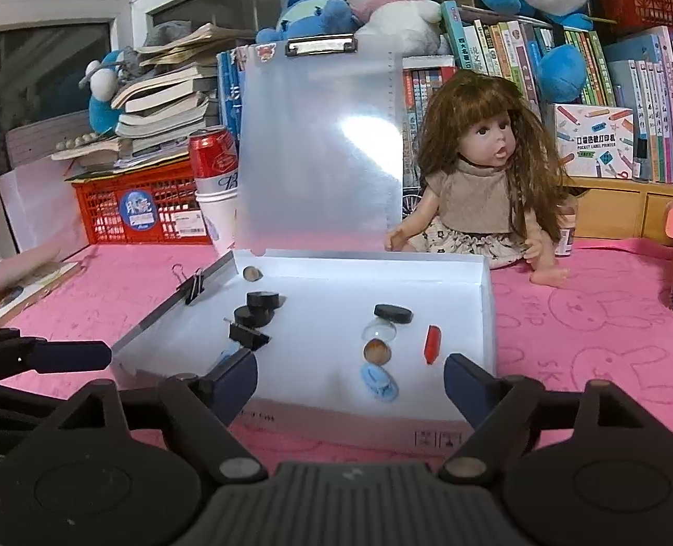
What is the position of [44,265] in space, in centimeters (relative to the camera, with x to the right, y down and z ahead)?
(-55.0, -0.9, 57.6)

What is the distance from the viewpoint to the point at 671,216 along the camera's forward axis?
0.294 metres

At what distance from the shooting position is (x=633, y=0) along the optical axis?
0.324 metres

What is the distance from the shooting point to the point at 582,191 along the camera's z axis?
43.8 centimetres

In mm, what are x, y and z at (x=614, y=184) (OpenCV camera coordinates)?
(370, -117, 412)

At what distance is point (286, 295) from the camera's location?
0.420 meters

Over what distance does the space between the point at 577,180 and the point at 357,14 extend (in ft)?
1.421

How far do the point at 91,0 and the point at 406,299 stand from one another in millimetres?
963

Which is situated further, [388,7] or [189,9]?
[189,9]

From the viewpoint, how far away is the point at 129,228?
2.226 ft

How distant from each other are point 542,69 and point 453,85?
16.1 cm

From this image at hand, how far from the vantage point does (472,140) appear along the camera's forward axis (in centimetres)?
37.9

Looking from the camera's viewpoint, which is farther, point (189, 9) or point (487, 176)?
point (189, 9)

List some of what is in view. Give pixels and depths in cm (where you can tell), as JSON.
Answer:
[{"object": "shallow white tray", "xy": [483, 296]}, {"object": "black binder clip", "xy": [248, 335], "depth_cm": 33.6}, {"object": "black lid", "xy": [393, 313], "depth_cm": 34.0}]

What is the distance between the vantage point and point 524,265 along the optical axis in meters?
0.426

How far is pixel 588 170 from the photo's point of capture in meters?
0.427

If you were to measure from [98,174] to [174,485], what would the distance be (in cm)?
75.5

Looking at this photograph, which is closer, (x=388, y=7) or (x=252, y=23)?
(x=388, y=7)
